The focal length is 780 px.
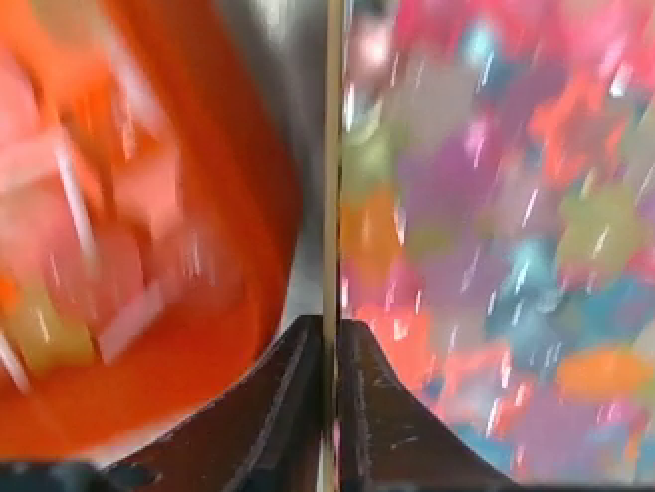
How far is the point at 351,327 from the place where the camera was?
13.6 centimetres

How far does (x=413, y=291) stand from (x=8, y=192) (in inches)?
3.56

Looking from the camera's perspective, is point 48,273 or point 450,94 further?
point 48,273

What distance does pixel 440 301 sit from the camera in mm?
167

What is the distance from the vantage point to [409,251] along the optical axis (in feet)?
0.537

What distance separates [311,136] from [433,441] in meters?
0.097

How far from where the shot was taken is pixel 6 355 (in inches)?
7.31

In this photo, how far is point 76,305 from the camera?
0.595 feet

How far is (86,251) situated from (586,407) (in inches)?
4.69

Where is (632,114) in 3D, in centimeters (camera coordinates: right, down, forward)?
(6.2, -2.7, 15.5)

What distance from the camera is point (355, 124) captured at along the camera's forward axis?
0.156 m

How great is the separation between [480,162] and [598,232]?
3.0 centimetres

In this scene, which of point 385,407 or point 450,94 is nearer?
point 385,407

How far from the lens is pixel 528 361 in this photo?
172 mm

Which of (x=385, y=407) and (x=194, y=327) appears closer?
(x=385, y=407)

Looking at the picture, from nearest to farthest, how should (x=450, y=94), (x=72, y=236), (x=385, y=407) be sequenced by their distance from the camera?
(x=385, y=407) → (x=450, y=94) → (x=72, y=236)

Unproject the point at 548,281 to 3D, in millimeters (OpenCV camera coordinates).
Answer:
(48, 8, 166)

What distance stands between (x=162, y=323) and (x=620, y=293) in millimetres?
103

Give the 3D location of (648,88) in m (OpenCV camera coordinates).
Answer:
(0.065, -0.032, 0.154)

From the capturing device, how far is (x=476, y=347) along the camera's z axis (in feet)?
0.561

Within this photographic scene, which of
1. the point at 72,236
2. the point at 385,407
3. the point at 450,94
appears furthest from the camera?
the point at 72,236

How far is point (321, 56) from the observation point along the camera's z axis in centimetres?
16.5

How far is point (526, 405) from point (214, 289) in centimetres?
7.6
